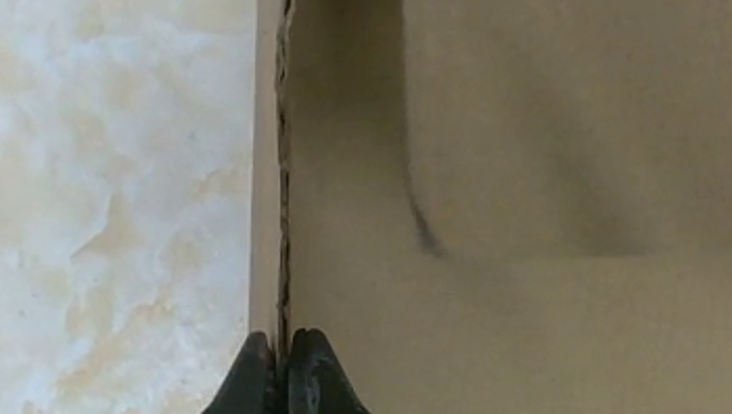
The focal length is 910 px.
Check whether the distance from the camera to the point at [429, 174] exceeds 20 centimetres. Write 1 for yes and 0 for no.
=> 0
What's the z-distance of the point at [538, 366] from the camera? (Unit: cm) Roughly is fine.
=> 19 centimetres
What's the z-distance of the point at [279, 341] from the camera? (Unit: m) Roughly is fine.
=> 0.13 metres
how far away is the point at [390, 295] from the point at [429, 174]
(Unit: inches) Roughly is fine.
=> 3 inches
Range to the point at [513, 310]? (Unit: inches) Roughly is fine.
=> 7 inches
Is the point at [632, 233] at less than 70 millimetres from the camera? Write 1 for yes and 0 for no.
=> 0
